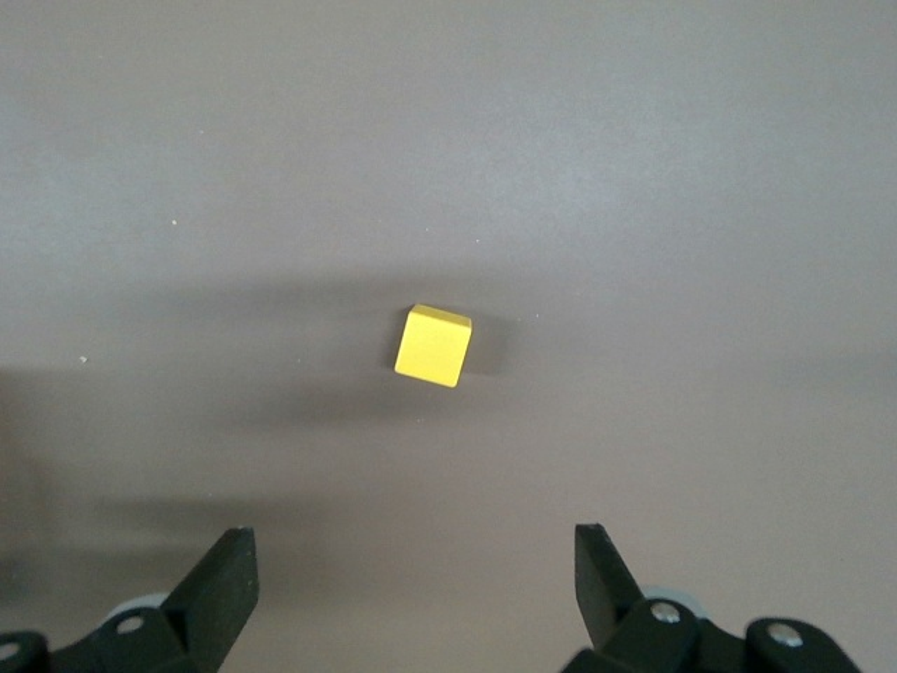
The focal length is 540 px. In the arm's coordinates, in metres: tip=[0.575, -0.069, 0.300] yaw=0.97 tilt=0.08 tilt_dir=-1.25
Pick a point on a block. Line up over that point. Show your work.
Block: at (437, 335)
Spot straight below the gripper: (451, 354)
Offset right in the picture ≈ -0.010 m
Offset up in the picture ≈ 0.015 m
Picture right, in the arm's axes = (cos(yaw), sin(yaw)) = (cos(0.97), sin(0.97)) = (0.565, 0.825)
Picture up, in the arm's axes = (-sin(yaw), cos(yaw)) = (-0.825, 0.565)
Move = offset right × picture right + offset up × picture up = -0.010 × (0.565, 0.825) + 0.015 × (-0.825, 0.565) = (-0.018, 0.000) m
New position = tip + move = (0.575, -0.069) + (-0.018, 0.000) = (0.557, -0.069) m
Distance to move = √((-0.018)² + 0.000²) = 0.018 m
Lined up before moving (within 0.02 m)? 0.018 < 0.02, so yes
